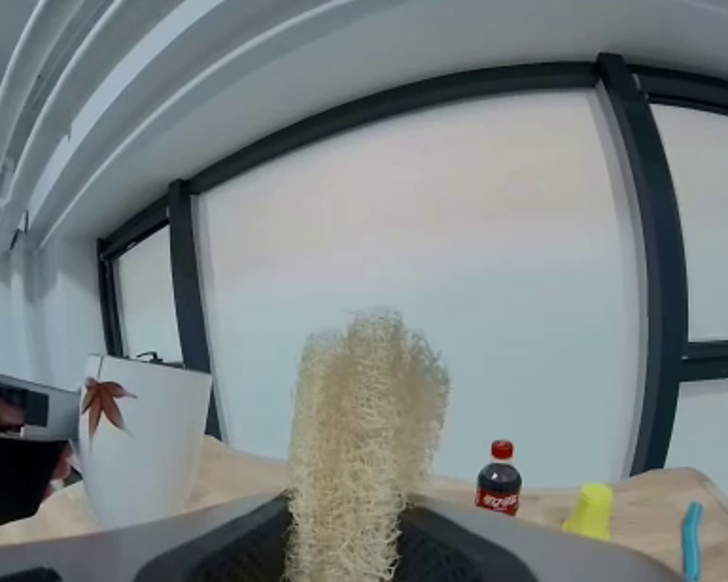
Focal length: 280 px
**Question:** Between the point at (589, 333) and the point at (261, 284), which is nearer the lens?
a: the point at (589, 333)
b: the point at (261, 284)
**Answer:** a

**Question:** I'm trying to figure out if the point at (239, 531) or the point at (89, 286) is closer to the camera. Which?
a: the point at (239, 531)
b: the point at (89, 286)
**Answer:** a

**Question:** does the camera sit more than 0.4 m from the point at (562, 293)
a: Yes
b: No
**Answer:** a

**Question:** What's the difference between how far the point at (220, 276) is and how far the point at (381, 184) is from the camera?
a: 0.956 m
b: 0.465 m
c: 0.110 m
d: 0.226 m
**Answer:** d

